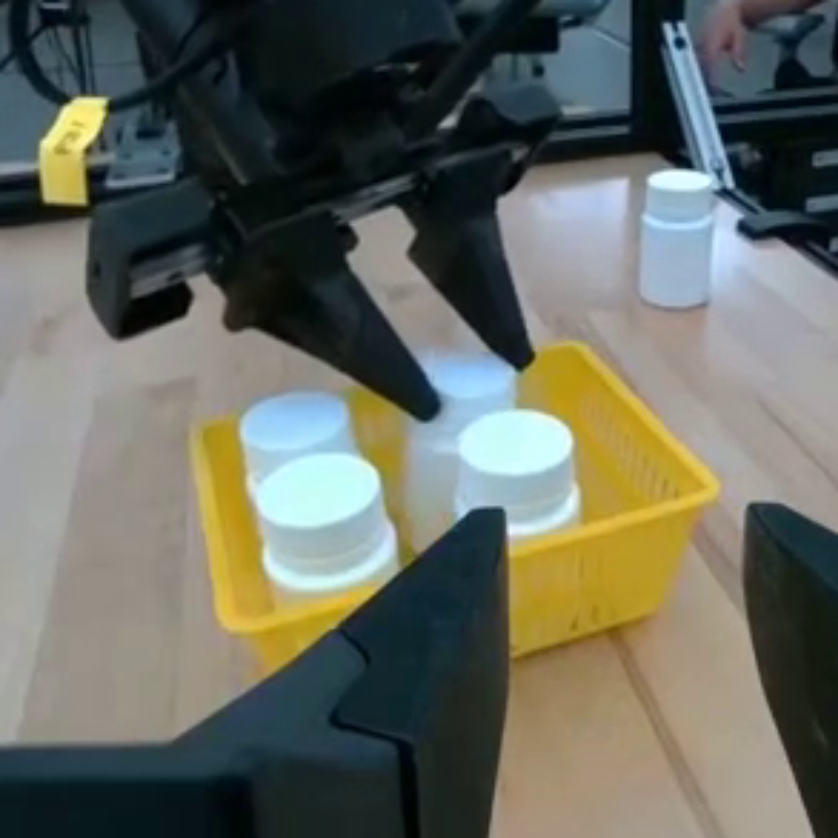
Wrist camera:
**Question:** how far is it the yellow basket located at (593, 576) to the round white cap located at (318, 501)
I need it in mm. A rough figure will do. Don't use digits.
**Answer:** eighty-five millimetres

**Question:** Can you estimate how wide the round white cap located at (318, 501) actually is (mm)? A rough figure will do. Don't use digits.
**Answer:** thirty-three millimetres

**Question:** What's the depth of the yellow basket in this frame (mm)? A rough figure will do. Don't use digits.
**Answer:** two hundred eighty millimetres

